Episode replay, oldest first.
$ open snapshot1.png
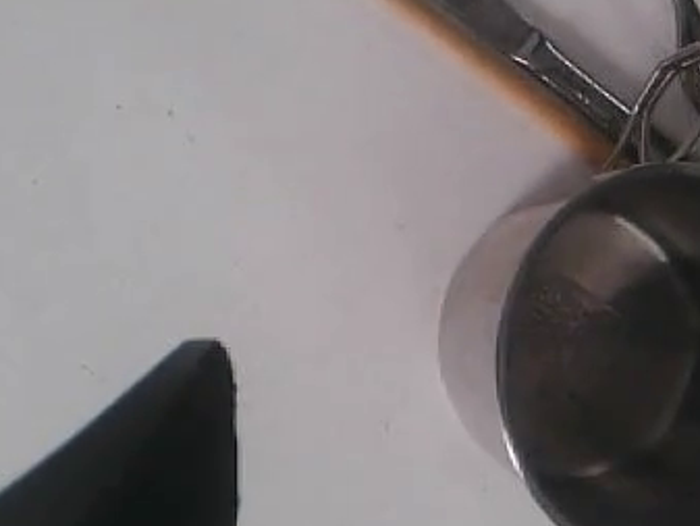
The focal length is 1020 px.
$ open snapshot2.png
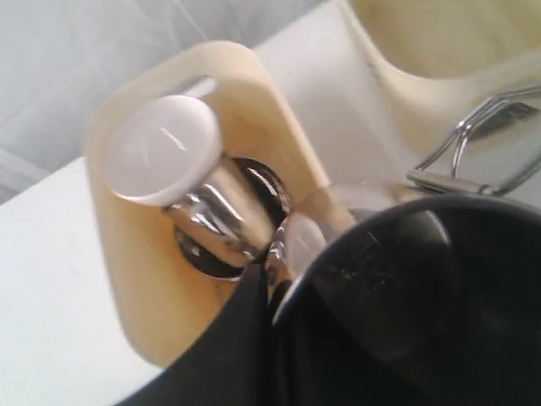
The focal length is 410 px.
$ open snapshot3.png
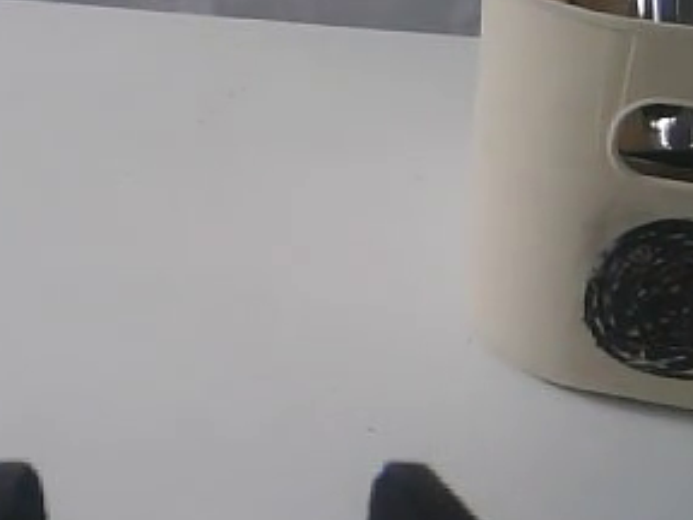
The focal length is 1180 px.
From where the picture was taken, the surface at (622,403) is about 436 millimeters away.
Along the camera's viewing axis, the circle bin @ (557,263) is 405 millimeters out.
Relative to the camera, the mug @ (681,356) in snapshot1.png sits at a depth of 283 millimeters.
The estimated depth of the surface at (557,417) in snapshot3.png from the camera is 425 millimeters.
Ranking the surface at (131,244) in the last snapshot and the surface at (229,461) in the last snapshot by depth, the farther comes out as the surface at (131,244) in the last snapshot.
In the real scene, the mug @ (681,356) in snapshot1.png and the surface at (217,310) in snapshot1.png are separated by 128 millimeters, point to point.
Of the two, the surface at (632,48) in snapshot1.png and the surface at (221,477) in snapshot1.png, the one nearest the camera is the surface at (221,477) in snapshot1.png.
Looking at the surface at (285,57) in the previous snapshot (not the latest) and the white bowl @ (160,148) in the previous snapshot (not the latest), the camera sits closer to the white bowl @ (160,148) in the previous snapshot (not the latest).
